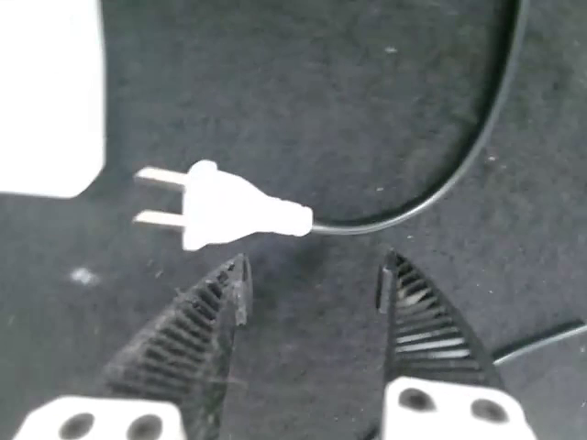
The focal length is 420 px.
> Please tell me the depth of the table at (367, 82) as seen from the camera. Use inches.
about 4.8 in
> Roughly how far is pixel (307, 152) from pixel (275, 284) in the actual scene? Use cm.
about 4.9 cm
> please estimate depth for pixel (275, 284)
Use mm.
about 147 mm
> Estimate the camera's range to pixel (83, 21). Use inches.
about 3.8 in
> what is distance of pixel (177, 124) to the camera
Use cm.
about 11.7 cm
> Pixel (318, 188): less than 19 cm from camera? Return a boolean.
true
